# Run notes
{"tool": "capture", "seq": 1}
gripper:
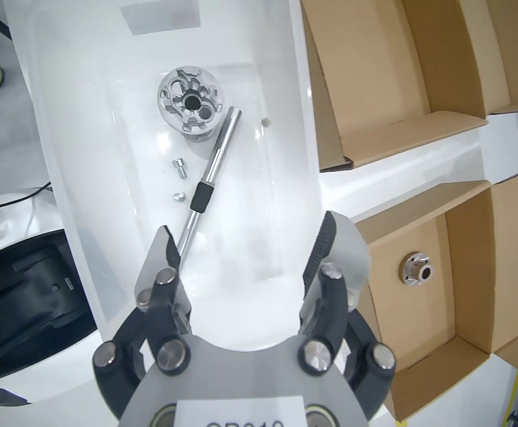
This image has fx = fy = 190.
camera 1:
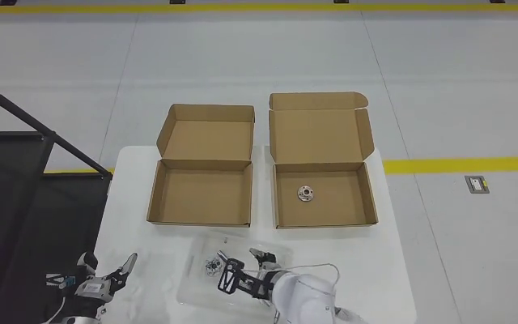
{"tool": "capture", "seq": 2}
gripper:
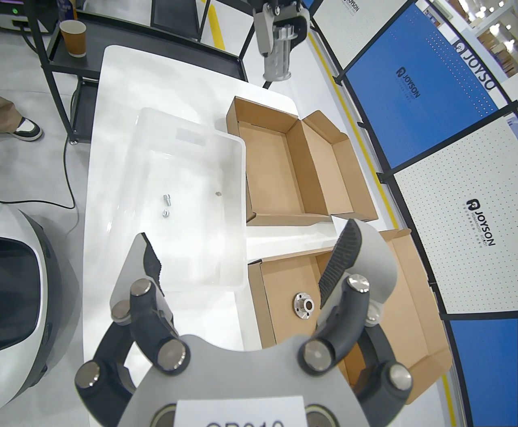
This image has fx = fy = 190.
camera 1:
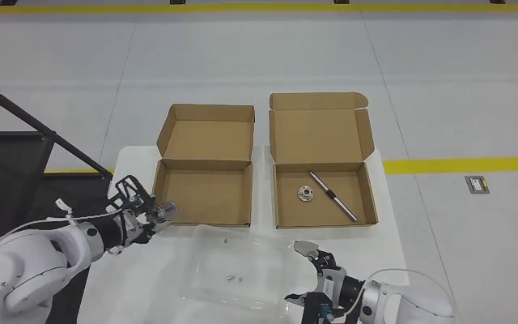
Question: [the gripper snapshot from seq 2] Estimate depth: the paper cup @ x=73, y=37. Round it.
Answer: 57 centimetres.

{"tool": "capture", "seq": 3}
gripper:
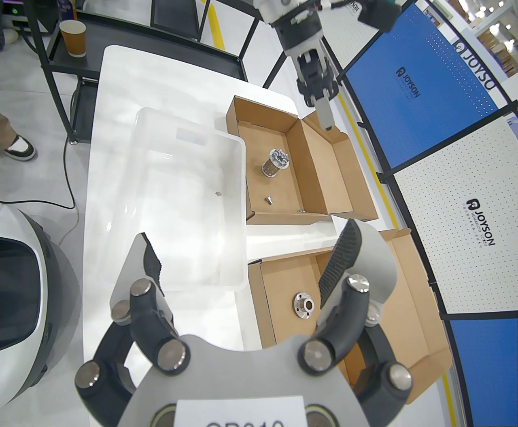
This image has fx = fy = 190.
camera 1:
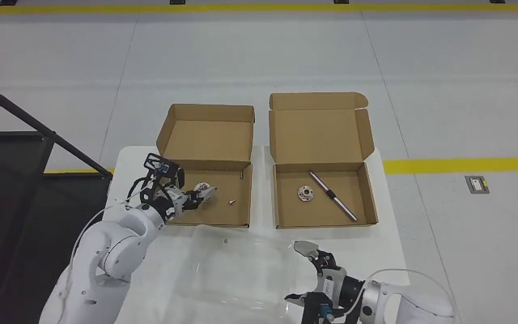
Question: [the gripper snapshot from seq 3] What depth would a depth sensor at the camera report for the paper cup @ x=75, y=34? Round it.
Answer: 57 centimetres.

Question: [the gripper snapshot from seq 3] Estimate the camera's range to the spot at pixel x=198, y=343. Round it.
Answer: 6 centimetres.

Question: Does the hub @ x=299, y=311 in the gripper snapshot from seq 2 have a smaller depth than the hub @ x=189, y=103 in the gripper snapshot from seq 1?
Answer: No.

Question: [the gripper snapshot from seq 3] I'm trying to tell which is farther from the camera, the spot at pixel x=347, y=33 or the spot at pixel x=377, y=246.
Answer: The spot at pixel x=347, y=33.

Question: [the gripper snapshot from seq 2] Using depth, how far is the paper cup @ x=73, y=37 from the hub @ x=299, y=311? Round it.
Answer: 107 centimetres.

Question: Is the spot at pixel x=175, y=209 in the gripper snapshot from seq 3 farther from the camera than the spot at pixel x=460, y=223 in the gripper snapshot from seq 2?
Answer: No.

